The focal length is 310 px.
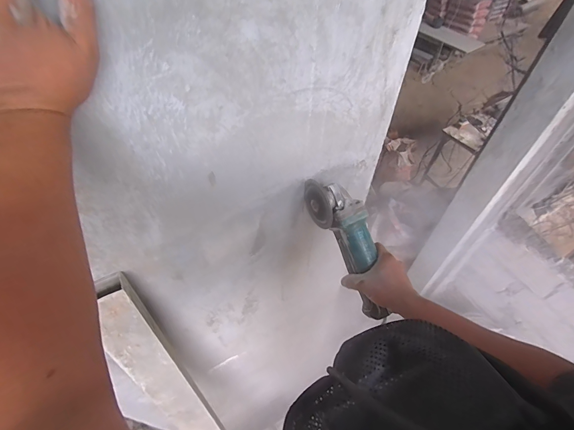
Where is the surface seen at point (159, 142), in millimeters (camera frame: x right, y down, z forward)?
(-162, -93, 390)

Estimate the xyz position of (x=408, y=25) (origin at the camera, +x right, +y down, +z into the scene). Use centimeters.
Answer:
(18.4, -28.7, 45.5)

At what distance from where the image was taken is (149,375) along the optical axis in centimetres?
62.8

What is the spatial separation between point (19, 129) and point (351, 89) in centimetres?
42.0

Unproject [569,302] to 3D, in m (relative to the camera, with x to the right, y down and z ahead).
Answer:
(1.454, 0.450, 1.569)

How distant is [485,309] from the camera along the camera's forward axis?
6.403ft

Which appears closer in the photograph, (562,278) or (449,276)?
(562,278)

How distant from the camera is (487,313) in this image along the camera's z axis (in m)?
1.96

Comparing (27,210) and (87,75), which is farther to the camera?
(87,75)

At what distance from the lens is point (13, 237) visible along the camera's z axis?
0.599 ft

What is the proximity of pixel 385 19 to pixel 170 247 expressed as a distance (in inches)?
19.40

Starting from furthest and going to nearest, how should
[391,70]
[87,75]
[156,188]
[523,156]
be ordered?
1. [523,156]
2. [391,70]
3. [156,188]
4. [87,75]

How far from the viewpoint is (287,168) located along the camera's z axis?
55.0cm

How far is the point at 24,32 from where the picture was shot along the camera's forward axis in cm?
23.6

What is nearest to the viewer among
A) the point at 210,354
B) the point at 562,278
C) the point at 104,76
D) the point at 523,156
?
the point at 104,76

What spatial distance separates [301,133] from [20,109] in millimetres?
351

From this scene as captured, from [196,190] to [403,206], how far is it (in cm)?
207.6

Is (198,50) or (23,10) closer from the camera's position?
(23,10)

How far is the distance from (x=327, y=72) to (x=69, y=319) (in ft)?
1.37

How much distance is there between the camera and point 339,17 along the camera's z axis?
395 millimetres

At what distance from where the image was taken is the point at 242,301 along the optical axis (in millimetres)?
827

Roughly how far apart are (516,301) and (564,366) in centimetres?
174.3

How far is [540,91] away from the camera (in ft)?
3.62
